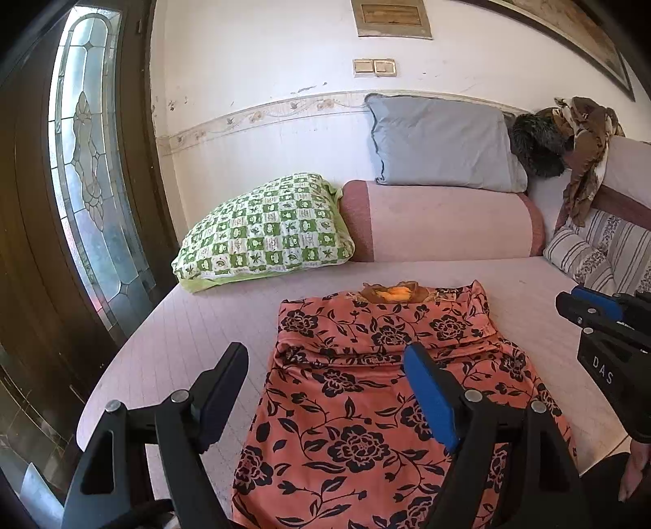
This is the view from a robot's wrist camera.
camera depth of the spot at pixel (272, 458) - 25.6 centimetres
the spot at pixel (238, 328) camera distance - 52.3 centimetres
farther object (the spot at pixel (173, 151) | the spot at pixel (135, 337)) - the spot at pixel (173, 151)
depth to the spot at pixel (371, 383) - 36.5 centimetres
